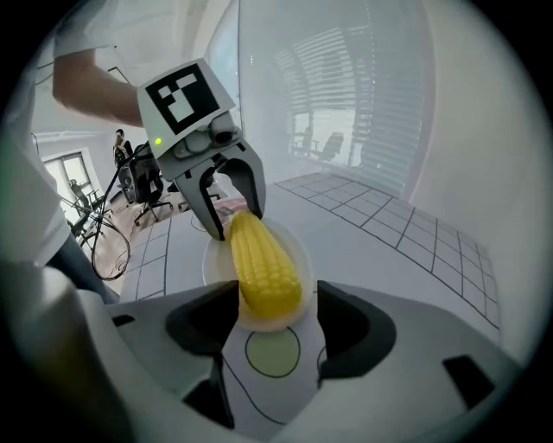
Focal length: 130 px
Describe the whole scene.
A yellow corn cob is in the middle of a white table, over a round white plate, with a second gripper bearing a black-and-white marker at its far end. The table has black grid lines and a green circle on it. A person's arm is at the left, with office chairs and a window in the background.
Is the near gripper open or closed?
The near gripper is open.
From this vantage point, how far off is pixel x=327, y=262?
around 153 millimetres
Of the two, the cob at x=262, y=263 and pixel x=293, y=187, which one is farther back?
pixel x=293, y=187
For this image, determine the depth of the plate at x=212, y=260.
around 146 millimetres
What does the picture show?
A fisheye view from a gripper shows a yellow corn cob over a white plate, with another gripper reaching toward its far end.
